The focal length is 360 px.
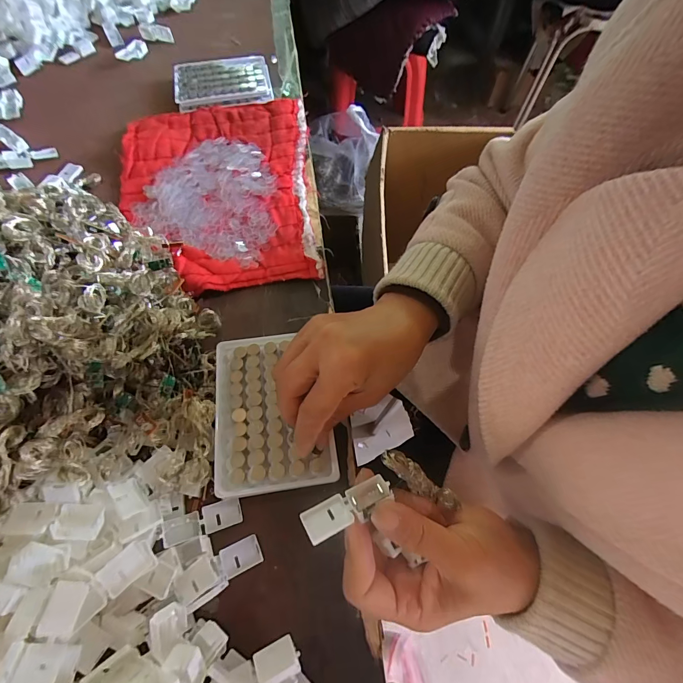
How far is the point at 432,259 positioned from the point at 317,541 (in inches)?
8.67

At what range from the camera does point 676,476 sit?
159 mm

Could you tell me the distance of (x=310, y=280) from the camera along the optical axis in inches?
14.54

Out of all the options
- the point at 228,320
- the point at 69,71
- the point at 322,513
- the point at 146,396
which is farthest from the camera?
the point at 69,71

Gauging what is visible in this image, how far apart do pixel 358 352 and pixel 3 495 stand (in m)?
0.238

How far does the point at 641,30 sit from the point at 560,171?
2.41 inches

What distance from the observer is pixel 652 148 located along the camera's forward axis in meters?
0.173

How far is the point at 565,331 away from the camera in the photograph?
0.593ft

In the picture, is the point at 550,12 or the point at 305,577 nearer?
the point at 305,577

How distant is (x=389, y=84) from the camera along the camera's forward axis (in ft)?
4.123

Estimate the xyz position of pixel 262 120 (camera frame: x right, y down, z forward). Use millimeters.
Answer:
(-106, -296, 477)

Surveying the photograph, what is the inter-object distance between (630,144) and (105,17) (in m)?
0.832

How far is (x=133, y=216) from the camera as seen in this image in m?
0.403

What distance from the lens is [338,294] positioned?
20.78 inches

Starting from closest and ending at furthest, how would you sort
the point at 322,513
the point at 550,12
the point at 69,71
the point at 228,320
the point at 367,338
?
the point at 322,513 → the point at 367,338 → the point at 228,320 → the point at 69,71 → the point at 550,12

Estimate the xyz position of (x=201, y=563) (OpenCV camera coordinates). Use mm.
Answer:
(-98, 155, 250)

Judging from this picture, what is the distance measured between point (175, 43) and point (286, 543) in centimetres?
78.5

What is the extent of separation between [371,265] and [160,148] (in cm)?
63.7

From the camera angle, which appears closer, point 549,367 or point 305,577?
point 549,367

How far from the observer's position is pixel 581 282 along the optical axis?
0.171m

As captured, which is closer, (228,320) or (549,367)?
(549,367)

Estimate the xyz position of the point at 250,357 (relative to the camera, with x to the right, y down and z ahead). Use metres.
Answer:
(-0.080, 0.014, 0.312)

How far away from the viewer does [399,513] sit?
8.18 inches
